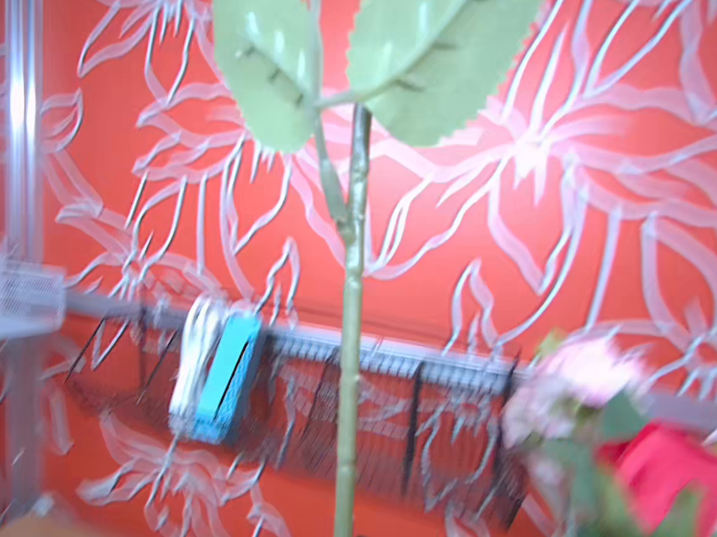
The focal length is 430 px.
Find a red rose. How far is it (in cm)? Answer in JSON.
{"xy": [660, 466], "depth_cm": 20.2}
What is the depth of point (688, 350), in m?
0.49
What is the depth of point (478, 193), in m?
0.54
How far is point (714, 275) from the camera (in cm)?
47.9
